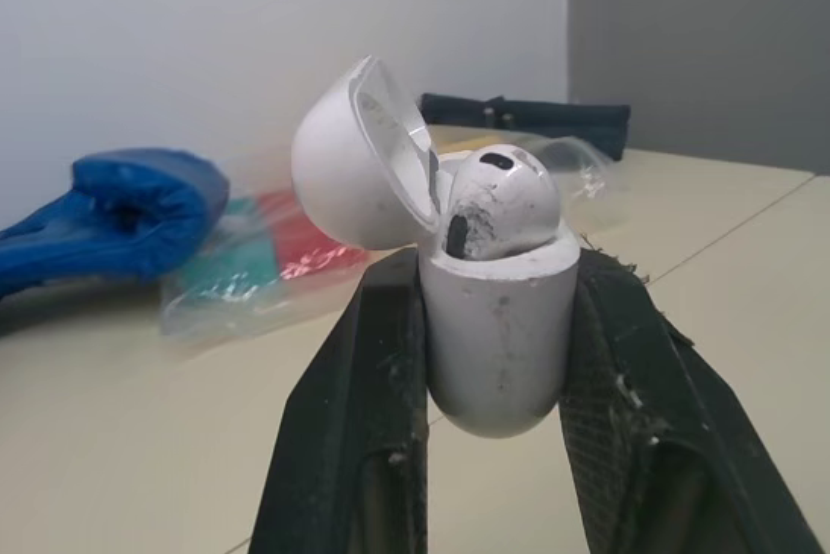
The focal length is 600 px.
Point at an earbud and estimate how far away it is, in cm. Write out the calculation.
Position in the image: (506, 202)
Edge pixels: (501, 257), (506, 146)
Size in pixels = √((506 - 501)² + (257 - 146)²) = 111 px
Physical size ≈ 1.4 cm
Depth = focal length · physical size / size in pixels = 600 · 1.4 / 111 = 7.6 cm
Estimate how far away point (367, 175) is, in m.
0.069
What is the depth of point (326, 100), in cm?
7.4
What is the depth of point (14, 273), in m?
0.378
